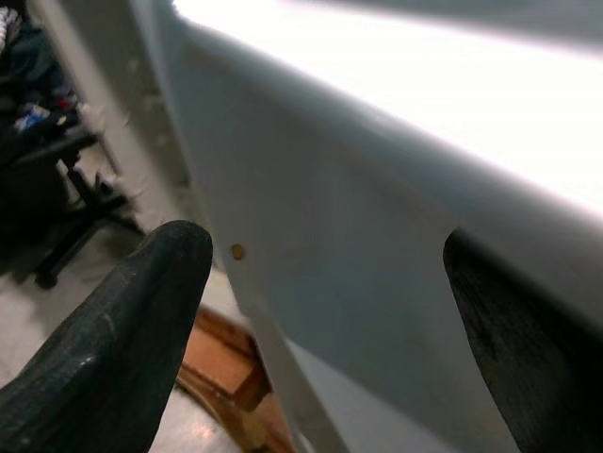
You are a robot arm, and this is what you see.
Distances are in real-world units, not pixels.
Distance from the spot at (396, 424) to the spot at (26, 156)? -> It's about 109.8 cm.
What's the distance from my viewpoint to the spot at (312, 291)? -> Approximately 28.6 cm.
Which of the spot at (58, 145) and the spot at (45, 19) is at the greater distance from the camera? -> The spot at (58, 145) is deeper.
